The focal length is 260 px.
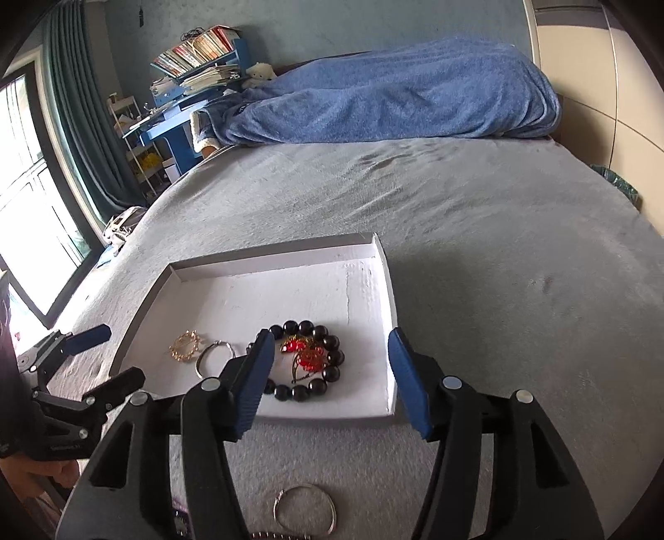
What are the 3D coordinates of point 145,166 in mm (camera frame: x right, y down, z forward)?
(-1510, -878, 1568)

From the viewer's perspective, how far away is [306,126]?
0.78 m

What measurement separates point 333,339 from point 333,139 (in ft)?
2.46

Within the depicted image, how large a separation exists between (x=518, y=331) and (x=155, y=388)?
369mm

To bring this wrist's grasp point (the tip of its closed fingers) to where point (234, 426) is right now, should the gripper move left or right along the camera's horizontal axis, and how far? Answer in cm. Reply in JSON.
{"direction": "left", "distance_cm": 2.9}

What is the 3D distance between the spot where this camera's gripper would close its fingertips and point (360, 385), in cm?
8.0

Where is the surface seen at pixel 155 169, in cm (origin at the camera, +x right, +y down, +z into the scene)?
(-144.7, -86.7, 164.9)

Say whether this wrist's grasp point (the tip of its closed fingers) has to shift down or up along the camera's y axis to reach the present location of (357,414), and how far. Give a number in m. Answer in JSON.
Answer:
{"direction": "down", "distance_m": 0.069}

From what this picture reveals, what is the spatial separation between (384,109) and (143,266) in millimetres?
787

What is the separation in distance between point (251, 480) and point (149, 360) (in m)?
0.19

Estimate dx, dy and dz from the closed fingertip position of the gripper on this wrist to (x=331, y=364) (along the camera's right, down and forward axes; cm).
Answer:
(0.1, 3.6, 6.5)

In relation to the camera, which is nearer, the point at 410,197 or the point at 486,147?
the point at 410,197

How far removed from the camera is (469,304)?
220 millimetres

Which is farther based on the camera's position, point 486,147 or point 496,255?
point 486,147

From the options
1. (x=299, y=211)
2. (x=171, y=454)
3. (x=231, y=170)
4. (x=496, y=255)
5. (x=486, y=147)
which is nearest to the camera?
(x=171, y=454)

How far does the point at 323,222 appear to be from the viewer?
37.9 cm

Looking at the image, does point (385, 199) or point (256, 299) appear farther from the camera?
point (385, 199)

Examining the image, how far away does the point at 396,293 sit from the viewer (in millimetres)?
251

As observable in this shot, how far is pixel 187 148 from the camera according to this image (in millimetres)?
1562

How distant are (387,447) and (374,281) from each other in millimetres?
161

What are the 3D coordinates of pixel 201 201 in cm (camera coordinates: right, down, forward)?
(-31.7, -17.7, 56.2)

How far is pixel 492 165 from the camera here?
44.2 centimetres

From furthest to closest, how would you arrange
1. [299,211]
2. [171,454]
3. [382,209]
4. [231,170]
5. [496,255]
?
1. [231,170]
2. [299,211]
3. [382,209]
4. [496,255]
5. [171,454]

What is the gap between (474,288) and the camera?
233 mm

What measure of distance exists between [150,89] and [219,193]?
1.60 m

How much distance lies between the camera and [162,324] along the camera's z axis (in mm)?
277

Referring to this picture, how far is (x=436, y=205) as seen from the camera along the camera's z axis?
0.36 meters
